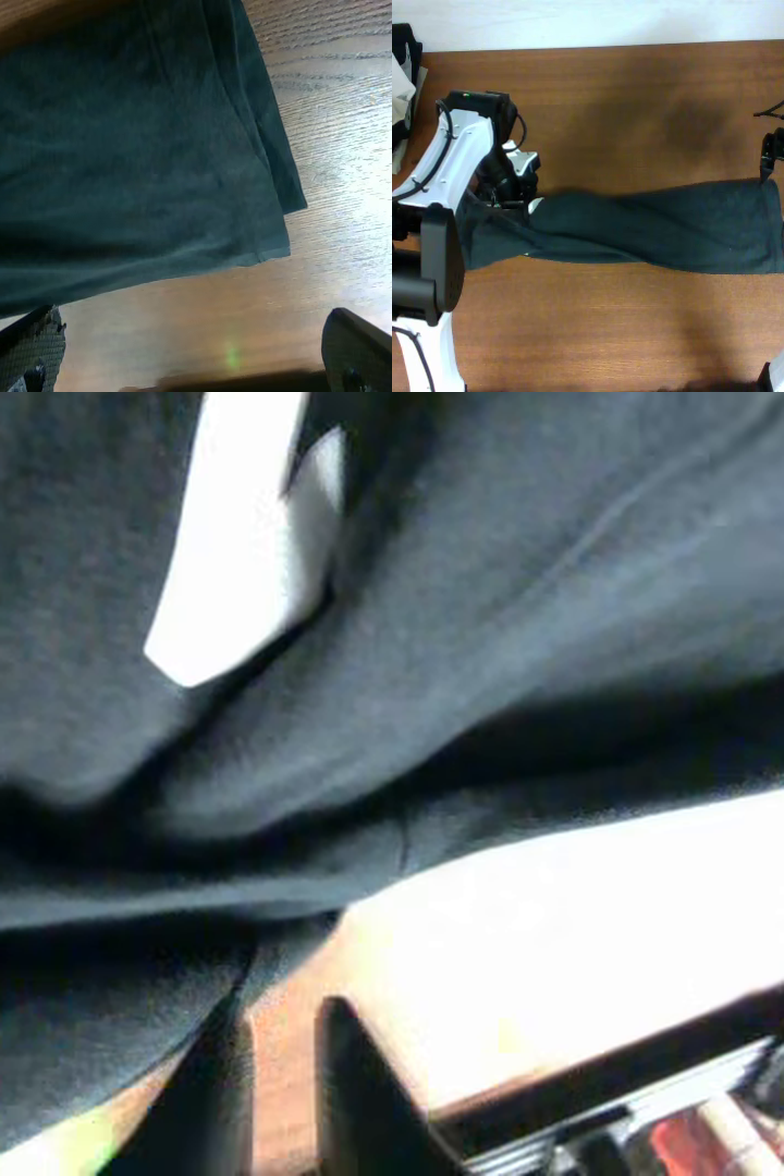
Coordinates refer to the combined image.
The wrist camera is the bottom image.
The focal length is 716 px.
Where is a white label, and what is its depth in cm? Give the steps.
Position in the image: (242, 538)
Endpoints: (180, 521), (330, 556)
Span in the image = √((330 − 180)² + (556 − 521)²) = 154 px
Actual span ≈ 2.8 cm
Depth = focal length × actual span / span in the image = 716 × 2.8 / 154 = 13.0 cm
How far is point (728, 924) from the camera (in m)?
0.303
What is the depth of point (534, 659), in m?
0.165
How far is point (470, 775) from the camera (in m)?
0.192
